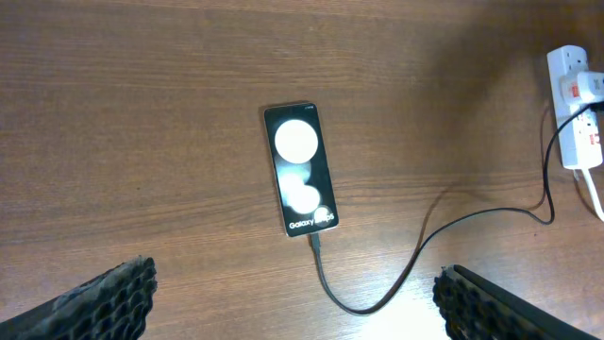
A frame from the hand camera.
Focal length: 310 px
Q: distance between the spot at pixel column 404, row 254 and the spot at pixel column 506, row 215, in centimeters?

19.1cm

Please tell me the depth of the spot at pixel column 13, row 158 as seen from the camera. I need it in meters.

0.325m

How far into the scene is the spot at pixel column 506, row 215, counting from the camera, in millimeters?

478mm

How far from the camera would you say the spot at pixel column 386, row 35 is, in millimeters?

459mm

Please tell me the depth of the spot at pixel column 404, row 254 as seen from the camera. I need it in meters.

0.427m

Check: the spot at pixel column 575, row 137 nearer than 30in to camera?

yes

